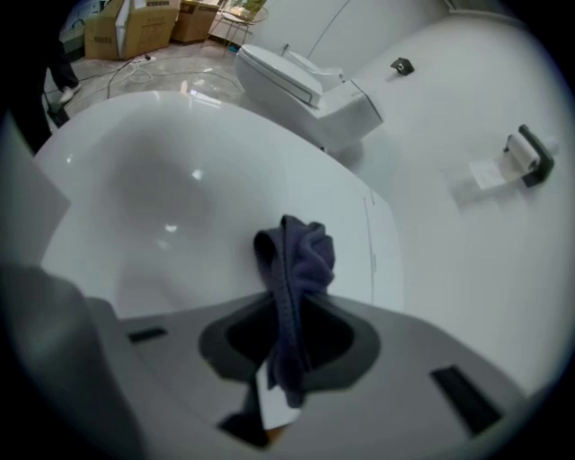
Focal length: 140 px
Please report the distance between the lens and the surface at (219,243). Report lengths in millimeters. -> Roughly 98mm.
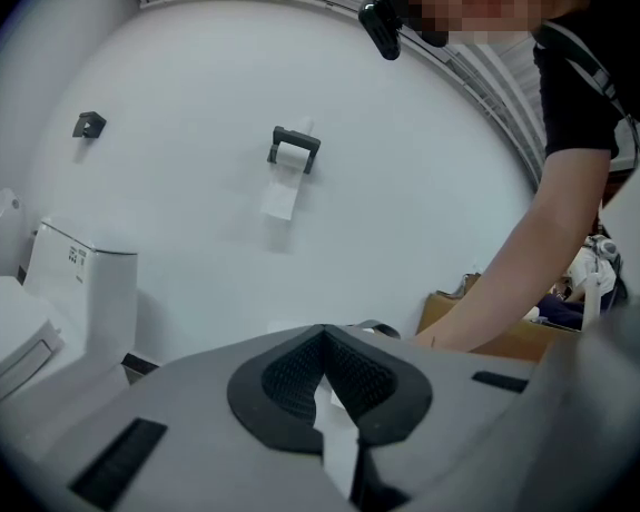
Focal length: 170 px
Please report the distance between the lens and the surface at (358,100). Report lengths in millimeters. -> Roughly 589mm.
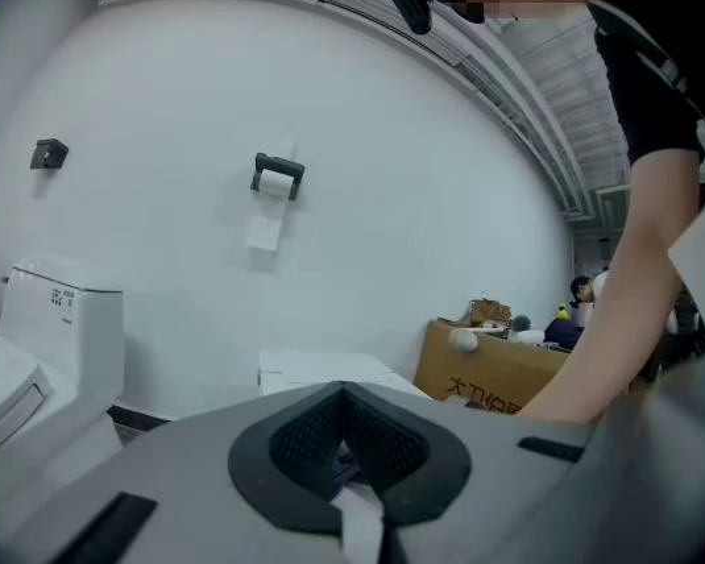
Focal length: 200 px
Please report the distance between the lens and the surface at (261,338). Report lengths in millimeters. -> Roughly 624mm.
